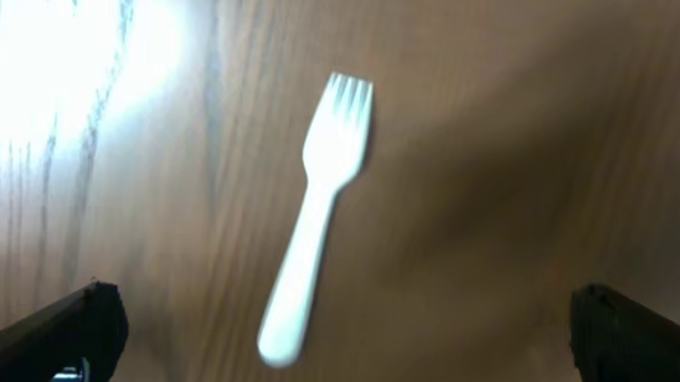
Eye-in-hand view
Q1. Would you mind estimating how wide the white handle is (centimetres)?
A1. 1.9 centimeters

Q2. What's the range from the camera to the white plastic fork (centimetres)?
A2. 23.6 centimeters

